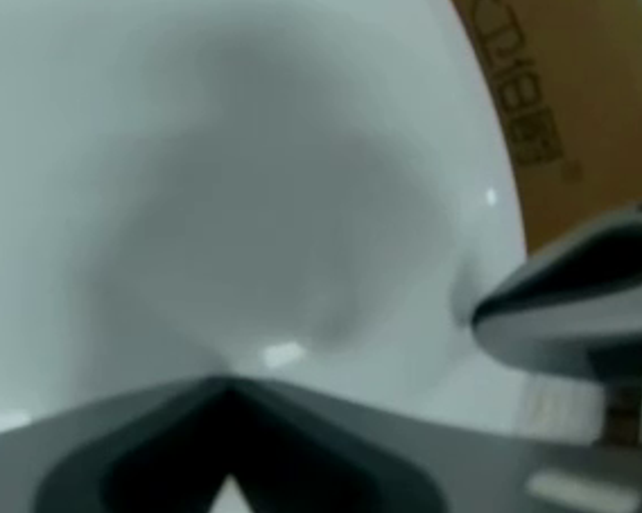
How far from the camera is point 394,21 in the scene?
202mm

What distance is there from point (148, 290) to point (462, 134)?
22.3cm

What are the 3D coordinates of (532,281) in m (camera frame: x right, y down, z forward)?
(0.096, 0.013, 0.152)

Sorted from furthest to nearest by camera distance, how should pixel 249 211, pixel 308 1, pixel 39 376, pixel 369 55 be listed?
pixel 369 55 → pixel 308 1 → pixel 249 211 → pixel 39 376

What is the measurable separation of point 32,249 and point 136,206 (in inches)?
1.54

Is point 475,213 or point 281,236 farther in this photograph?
point 475,213

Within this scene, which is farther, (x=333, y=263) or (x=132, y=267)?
(x=333, y=263)

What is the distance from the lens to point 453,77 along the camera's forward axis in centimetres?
23.5

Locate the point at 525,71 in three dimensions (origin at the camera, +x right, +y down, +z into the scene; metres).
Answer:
(0.334, -0.272, 0.476)

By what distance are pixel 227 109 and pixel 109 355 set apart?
107 millimetres

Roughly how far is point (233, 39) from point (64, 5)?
7.5 centimetres

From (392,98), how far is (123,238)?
0.547 ft

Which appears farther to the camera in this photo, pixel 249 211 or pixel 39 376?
pixel 249 211

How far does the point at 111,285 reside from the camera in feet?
0.33

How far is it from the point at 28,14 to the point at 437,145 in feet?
0.75

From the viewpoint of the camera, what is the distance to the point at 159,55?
0.11 m

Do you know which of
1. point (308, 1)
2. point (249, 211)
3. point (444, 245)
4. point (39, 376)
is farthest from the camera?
point (444, 245)

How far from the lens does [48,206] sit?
0.09m

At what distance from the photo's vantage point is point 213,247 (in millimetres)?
125

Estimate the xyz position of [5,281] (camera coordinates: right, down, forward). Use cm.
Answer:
(-9.9, 1.1, 8.0)

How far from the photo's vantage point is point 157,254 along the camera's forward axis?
0.11 metres

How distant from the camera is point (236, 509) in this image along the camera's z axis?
0.13 metres

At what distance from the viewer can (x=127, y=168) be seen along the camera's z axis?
105 millimetres
